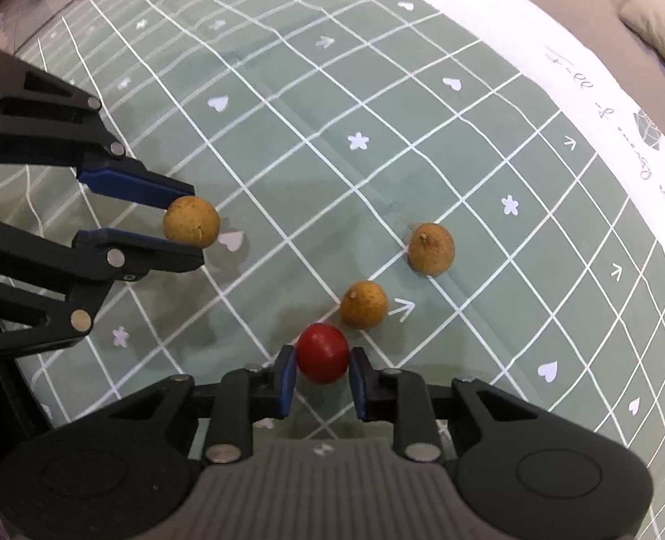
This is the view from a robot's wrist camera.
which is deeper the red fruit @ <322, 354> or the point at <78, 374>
The point at <78, 374>

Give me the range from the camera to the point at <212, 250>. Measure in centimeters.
19.8cm

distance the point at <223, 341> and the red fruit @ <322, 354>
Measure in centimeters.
7.2cm

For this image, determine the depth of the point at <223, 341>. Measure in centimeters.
18.7cm

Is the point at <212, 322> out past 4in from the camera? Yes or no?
Yes

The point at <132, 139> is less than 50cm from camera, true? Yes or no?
Yes

